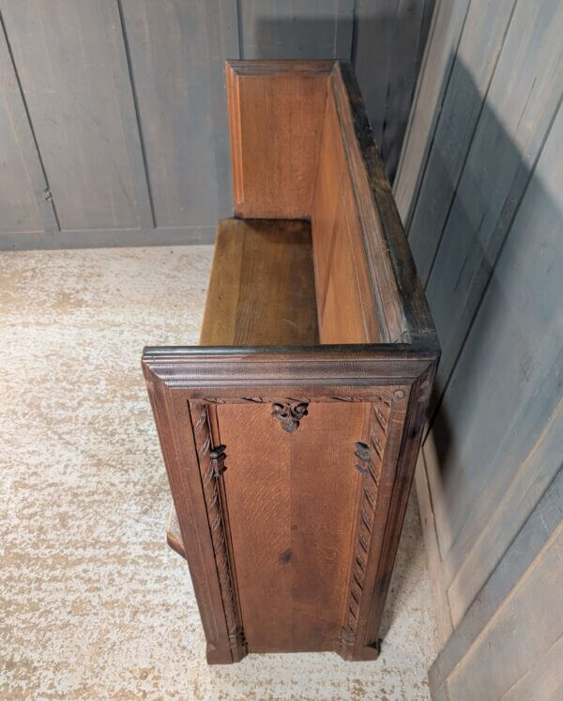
Before the grasp: does the recessed wood panel at [292, 519] fit within a 0.18 m grip aperture?
No.
Which has the larger distance to the camera, the recessed wood panel at [292, 519] or the dark stained wood edge at [285, 366]?
The recessed wood panel.
What length does the dark stained wood edge at [285, 366] have? Give it in m. No need to be exact.
0.5 m.
